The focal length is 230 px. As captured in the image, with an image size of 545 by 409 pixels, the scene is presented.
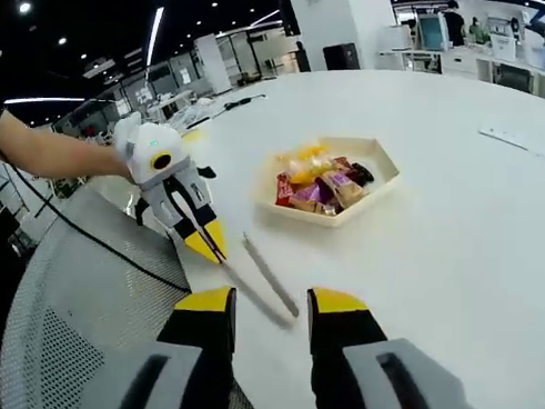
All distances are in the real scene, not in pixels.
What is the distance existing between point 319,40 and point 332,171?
3.22 meters

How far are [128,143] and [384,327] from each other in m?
0.31

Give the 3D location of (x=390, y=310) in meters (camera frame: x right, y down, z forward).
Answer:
(0.103, 0.095, 0.173)

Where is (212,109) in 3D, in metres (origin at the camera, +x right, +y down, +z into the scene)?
(-0.326, -0.509, 1.164)

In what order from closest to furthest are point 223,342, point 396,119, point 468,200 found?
point 223,342
point 468,200
point 396,119

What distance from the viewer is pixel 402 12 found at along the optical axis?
3752mm

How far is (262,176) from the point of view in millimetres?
361

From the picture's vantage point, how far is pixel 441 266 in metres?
0.18

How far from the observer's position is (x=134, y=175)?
9.27 inches

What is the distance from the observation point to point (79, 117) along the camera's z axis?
4406 mm

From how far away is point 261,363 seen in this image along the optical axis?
0.17 metres

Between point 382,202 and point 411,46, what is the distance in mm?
2655

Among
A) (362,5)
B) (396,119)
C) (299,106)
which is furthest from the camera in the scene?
(362,5)

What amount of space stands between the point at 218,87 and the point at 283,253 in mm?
6199

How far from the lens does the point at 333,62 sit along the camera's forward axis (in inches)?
93.13

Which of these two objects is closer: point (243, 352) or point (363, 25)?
point (243, 352)

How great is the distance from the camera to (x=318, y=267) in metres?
0.24

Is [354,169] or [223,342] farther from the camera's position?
[354,169]

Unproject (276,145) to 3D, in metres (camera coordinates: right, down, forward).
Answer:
(0.010, -0.135, 0.523)

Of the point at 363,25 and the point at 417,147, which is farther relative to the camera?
the point at 363,25

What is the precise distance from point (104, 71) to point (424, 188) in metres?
6.94

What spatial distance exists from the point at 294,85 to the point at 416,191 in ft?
3.52

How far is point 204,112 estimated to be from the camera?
1.13 meters
